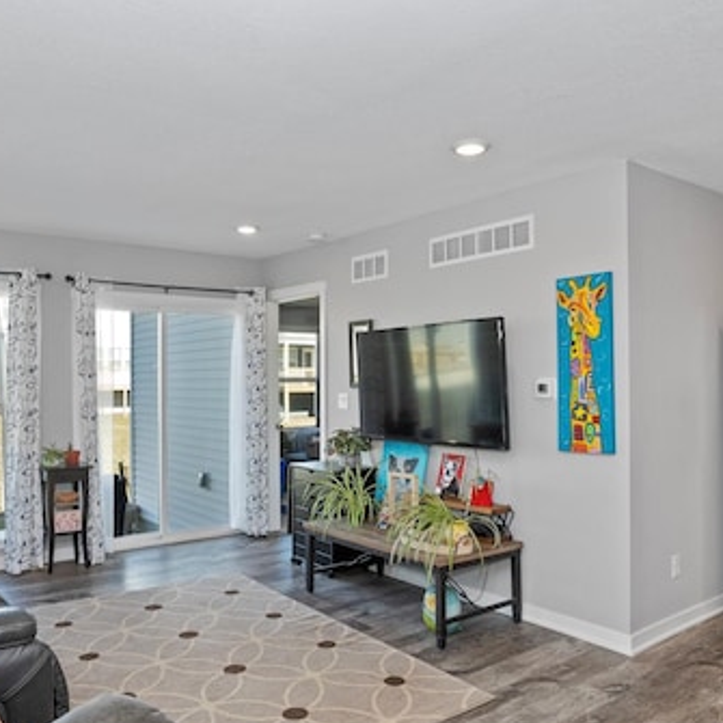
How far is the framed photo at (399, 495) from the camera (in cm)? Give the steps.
Edge pixels: (403, 472), (391, 524)
Physical span: about 34.6 cm
Span in the image = sqrt((403 - 391)^2 + (524 - 472)^2) = 53 px
Focal length: about 690 px
Depth = focal length * physical span / span in the image = 690 * 34.6 / 53 = 450.5 cm
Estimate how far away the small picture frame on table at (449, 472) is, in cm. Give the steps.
Edge pixels: (454, 451), (446, 499)
Physical span: about 31.6 cm
Span in the image = sqrt((454 - 446)^2 + (499 - 451)^2) = 49 px
Depth = focal length * physical span / span in the image = 690 * 31.6 / 49 = 445.0 cm
